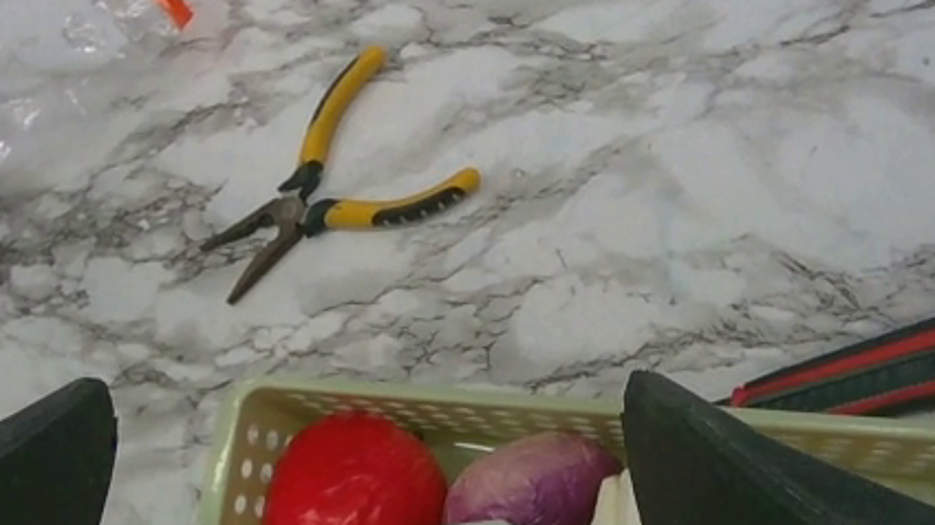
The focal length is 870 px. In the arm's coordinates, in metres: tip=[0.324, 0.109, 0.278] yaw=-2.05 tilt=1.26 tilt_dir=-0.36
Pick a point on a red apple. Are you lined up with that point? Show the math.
Red apple: at (358, 486)
Going straight down, the gripper lands at: (563, 507)
Error right in the picture ≈ -0.078 m
Error up in the picture ≈ 0.012 m
Picture right, in the arm's axes = (cos(yaw), sin(yaw)) = (cos(-2.05), sin(-2.05)) = (-0.461, -0.887)
Picture up, in the arm's axes = (-sin(yaw), cos(yaw)) = (0.887, -0.461)
Move = error right · picture right + error up · picture up = -0.078 · (-0.461, -0.887) + 0.012 · (0.887, -0.461) = (0.047, 0.064) m
Target = tip + move = (0.324, 0.109) + (0.047, 0.064) = (0.371, 0.173) m
Distance to move = √(0.047² + 0.064²) = 0.079 m
Lined up (within 0.02 m)? 0.079 ≥ 0.02, so no
